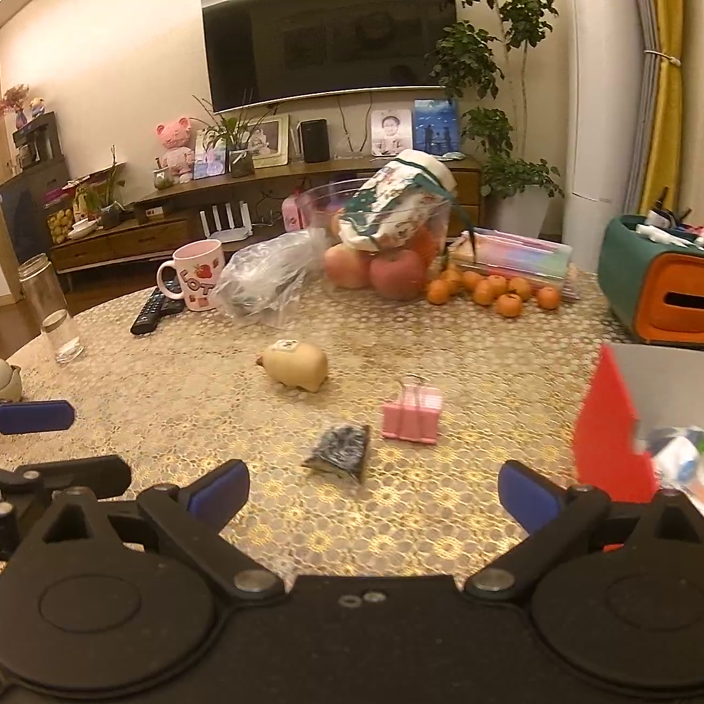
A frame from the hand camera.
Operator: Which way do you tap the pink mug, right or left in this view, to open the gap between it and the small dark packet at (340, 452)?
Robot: Left.
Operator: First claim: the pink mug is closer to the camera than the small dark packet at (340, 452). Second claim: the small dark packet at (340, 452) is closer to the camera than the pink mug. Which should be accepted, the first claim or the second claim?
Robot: The second claim.
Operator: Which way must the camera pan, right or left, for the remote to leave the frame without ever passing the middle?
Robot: Right.
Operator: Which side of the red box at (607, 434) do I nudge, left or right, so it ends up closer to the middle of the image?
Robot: Right.
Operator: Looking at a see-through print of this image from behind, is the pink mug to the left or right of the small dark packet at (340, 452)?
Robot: Right.
